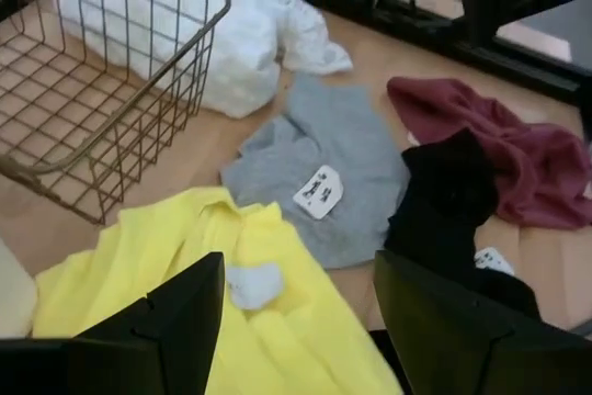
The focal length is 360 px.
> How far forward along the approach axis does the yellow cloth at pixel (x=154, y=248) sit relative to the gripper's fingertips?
134 mm.
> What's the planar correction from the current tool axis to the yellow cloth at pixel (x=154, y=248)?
90 mm left / 65 mm down.
